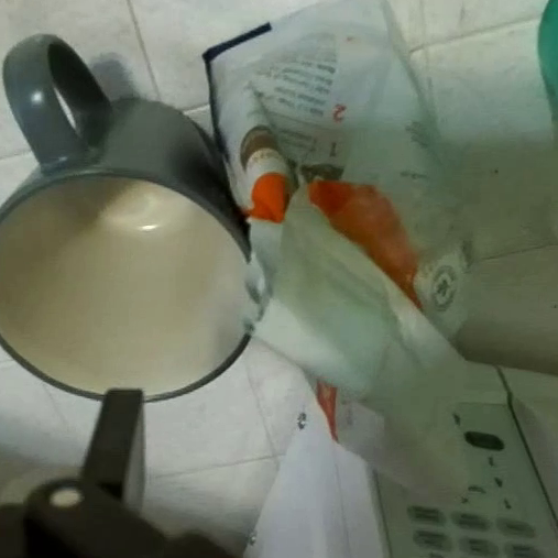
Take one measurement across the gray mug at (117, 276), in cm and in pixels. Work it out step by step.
Actual span ≈ 12.0 cm
Endpoints: (100, 397), (144, 99)
Span in the image = √((144 − 100)² + (397 − 99)²) = 301 px
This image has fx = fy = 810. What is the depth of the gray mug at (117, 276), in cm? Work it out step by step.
Distance = focal length × actual span / span in the image = 810 × 12.0 / 301 = 32.3 cm
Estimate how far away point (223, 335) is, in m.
0.292
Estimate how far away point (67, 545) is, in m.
0.105
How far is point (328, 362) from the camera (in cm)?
18.6
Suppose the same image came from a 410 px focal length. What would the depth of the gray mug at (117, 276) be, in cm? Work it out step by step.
Distance = focal length × actual span / span in the image = 410 × 12.0 / 301 = 16.3 cm
